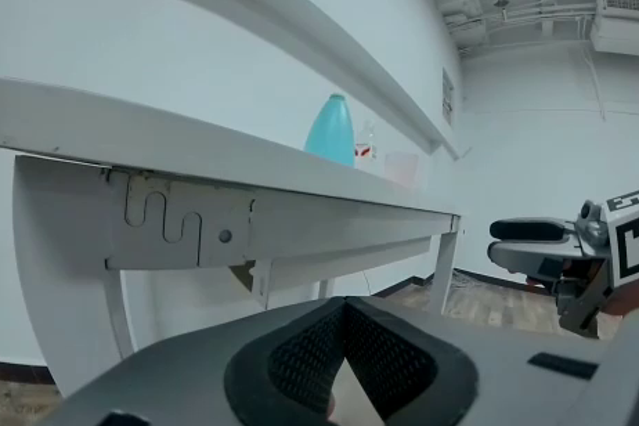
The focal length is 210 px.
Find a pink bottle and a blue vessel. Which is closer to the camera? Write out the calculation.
Pink bottle: at (400, 170), depth ≈ 46.9 cm
Blue vessel: at (329, 130), depth ≈ 29.5 cm
Compare the depths: 29.5 < 46.9
Closer to the camera: blue vessel
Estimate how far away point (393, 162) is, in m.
0.47
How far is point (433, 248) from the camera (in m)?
2.11
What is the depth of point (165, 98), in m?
0.49
